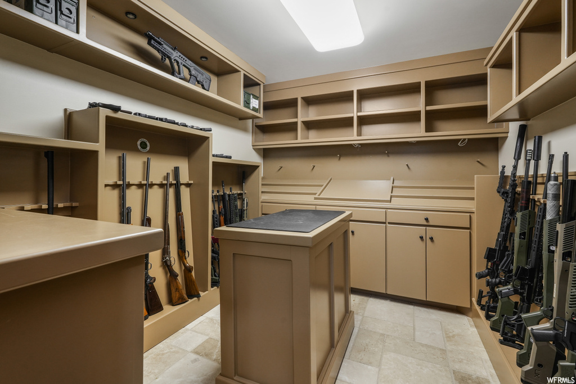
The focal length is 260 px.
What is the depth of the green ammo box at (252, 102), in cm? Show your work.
Edge pixels: (244, 90), (258, 112)
True span ≈ 31.0 cm
Span in the image = √((258 − 244)² + (112 − 90)²) = 26 px
Depth = focal length × true span ÷ span in the image = 260 × 31.0 ÷ 26 = 310.0 cm
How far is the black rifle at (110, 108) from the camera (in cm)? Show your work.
Edge pixels: (88, 105), (132, 112)
True span ≈ 27.4 cm
Span in the image = √((132 − 88)² + (112 − 105)²) = 45 px
Depth = focal length × true span ÷ span in the image = 260 × 27.4 ÷ 45 = 158.3 cm
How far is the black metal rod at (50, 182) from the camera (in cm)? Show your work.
Edge pixels: (49, 150), (49, 214)
True span ≈ 37.0 cm
Span in the image = 214 − 150 = 64 px
Depth = focal length × true span ÷ span in the image = 260 × 37.0 ÷ 64 = 150.3 cm
